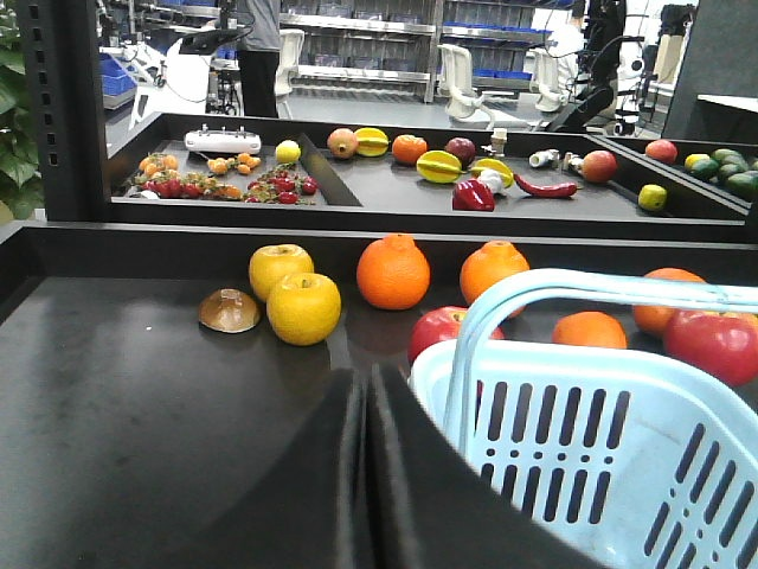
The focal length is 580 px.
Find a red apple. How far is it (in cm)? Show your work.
Pixel: (598, 166)
Edge pixels: (599, 151), (599, 183)
Size in pixels = 183 - 151 = 32 px
Actual size ≈ 7.6 cm
Depth = focal length × actual size / size in pixels = 580 × 7.6 / 32 = 137.8 cm
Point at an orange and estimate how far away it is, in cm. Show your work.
Pixel: (393, 275)
Edge pixels: (376, 241), (409, 307)
Size in pixels = √((409 - 376)² + (307 - 241)²) = 74 px
Actual size ≈ 9.4 cm
Depth = focal length × actual size / size in pixels = 580 × 9.4 / 74 = 73.7 cm
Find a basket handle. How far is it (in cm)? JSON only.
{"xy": [533, 285], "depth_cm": 24.5}
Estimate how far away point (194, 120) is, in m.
1.51
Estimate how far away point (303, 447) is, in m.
0.09
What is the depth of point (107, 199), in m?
0.85
